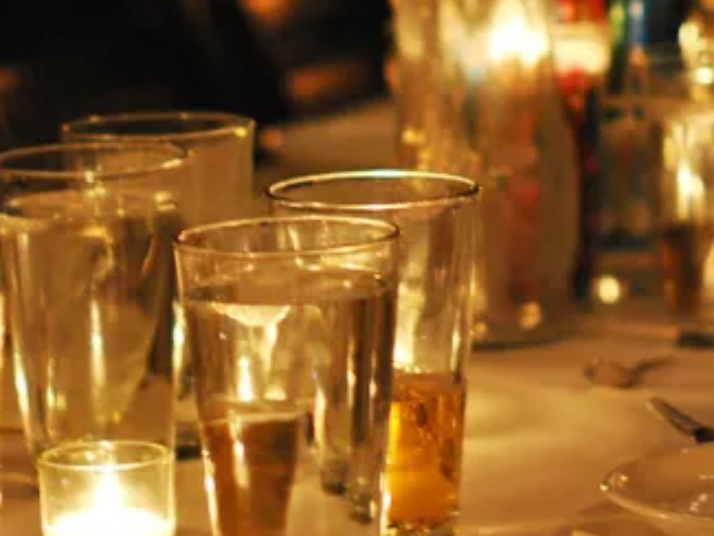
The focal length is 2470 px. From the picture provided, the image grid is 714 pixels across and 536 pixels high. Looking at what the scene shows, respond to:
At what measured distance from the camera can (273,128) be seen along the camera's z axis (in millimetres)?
2887

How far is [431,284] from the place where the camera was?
4.14 ft

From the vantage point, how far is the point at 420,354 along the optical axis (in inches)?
48.8

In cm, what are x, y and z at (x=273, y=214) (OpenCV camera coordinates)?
(-4, -3, 130)

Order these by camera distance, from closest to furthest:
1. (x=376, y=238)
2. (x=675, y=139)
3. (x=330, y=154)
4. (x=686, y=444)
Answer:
1. (x=376, y=238)
2. (x=686, y=444)
3. (x=675, y=139)
4. (x=330, y=154)

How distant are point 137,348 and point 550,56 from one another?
547mm

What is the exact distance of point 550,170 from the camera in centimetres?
174

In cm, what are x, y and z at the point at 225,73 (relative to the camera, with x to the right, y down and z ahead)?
(-16, -23, 293)

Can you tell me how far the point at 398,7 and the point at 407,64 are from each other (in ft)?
0.14

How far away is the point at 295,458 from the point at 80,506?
162mm

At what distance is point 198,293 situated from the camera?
1.10m

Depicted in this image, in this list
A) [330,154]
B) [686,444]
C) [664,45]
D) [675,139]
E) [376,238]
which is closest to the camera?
[376,238]

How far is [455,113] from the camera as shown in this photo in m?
1.70

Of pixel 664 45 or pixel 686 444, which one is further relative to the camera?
pixel 664 45

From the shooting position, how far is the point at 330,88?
344cm

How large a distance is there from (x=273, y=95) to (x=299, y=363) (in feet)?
6.28

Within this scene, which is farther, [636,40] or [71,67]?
[71,67]

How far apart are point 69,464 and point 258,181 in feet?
2.84

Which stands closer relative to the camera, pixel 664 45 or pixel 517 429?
pixel 517 429

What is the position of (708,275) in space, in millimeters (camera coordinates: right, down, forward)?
(239, 5, 1671)

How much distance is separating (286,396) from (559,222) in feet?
2.27

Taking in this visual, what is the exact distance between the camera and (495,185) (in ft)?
5.62

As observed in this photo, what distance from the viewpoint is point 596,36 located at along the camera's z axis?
1.83 meters
